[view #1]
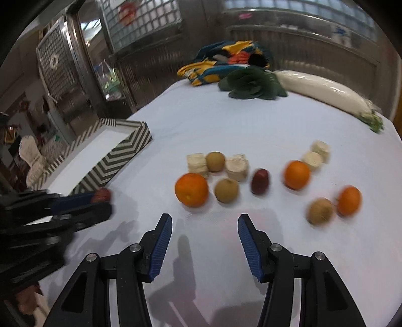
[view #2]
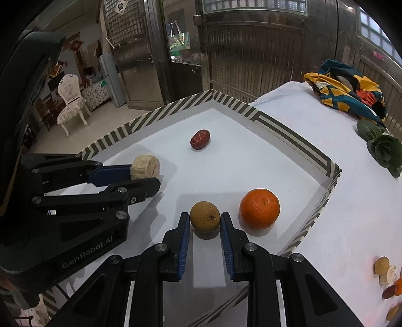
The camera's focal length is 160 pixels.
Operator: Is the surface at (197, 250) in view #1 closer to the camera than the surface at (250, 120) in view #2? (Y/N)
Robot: Y
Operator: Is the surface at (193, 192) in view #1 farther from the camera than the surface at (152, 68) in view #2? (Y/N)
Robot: N
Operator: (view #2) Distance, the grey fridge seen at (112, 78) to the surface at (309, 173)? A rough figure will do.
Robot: Roughly 2.65m
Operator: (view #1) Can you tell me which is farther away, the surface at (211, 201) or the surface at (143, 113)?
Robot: The surface at (143, 113)
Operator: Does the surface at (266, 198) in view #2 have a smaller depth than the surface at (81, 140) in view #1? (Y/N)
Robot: Y
